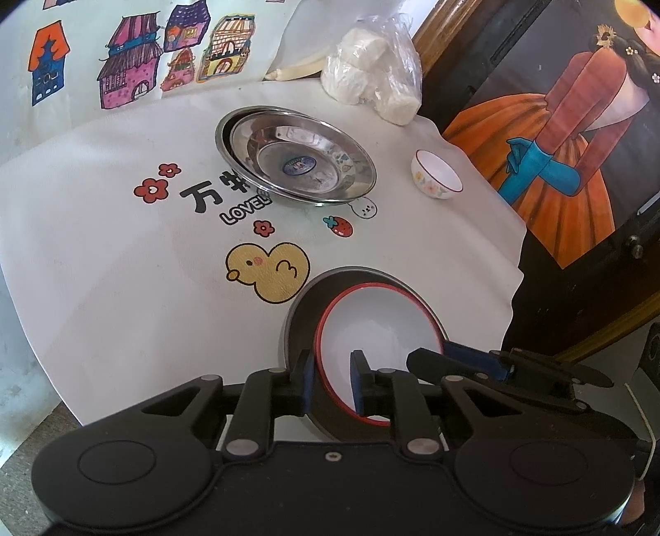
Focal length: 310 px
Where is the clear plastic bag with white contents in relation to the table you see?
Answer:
The plastic bag is on the table, near its far edge.
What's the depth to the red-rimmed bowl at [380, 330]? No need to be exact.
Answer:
19 centimetres
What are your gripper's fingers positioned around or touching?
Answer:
The edge of a white, red-rimmed dish
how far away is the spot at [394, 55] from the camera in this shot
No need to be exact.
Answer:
40 centimetres
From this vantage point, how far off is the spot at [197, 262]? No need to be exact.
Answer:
21 centimetres
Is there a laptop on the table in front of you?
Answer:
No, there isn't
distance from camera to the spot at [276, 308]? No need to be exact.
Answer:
22 centimetres
